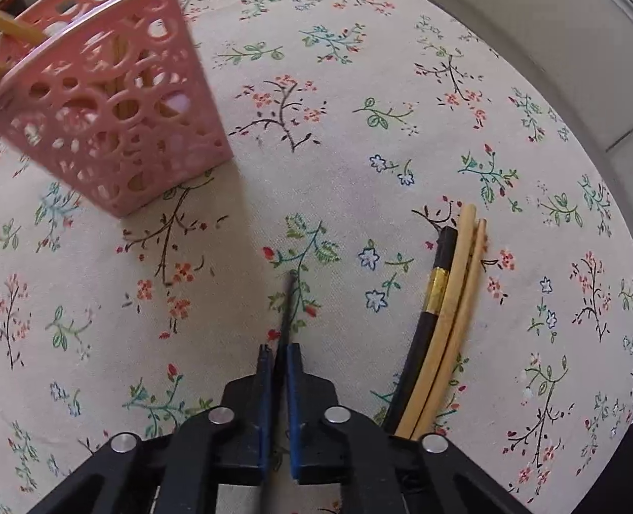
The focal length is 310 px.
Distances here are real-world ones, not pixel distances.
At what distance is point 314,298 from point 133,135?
0.317 feet

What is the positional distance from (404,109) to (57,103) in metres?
0.164

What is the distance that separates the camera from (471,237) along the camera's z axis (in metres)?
0.134

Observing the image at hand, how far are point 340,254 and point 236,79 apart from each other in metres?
0.121

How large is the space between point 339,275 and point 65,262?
0.464 feet

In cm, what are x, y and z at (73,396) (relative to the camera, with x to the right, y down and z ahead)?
(-11.9, 6.8, 10.8)

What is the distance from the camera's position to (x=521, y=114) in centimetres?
16.9

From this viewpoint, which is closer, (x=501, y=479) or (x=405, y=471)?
(x=405, y=471)

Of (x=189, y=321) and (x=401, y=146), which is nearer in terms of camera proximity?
(x=189, y=321)

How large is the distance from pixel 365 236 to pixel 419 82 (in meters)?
0.113

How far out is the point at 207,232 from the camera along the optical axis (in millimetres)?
134

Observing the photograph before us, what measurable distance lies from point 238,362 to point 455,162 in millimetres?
146

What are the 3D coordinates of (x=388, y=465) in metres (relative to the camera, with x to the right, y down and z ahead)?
(0.018, 0.046, 0.058)

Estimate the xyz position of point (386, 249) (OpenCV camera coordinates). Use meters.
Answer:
(0.031, -0.003, 0.136)

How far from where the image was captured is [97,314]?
0.395ft

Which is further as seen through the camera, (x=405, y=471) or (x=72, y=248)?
(x=72, y=248)

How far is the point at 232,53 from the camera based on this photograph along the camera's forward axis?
6.55 inches

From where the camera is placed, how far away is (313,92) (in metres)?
0.158

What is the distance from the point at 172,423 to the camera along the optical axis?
4.35 inches

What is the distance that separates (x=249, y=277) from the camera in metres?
0.130

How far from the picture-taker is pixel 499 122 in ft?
0.539
